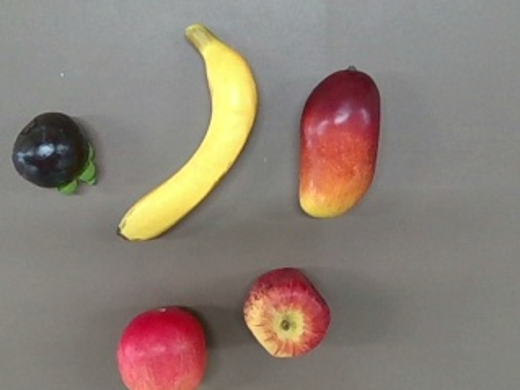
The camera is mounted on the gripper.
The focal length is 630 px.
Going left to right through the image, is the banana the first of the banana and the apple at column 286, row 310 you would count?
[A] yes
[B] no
[A]
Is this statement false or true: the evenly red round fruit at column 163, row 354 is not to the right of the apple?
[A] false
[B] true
[B]
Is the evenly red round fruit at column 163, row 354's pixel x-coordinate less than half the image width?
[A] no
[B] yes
[B]
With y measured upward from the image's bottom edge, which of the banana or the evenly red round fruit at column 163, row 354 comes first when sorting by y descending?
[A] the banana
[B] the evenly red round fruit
[A]
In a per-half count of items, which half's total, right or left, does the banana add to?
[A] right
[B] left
[B]
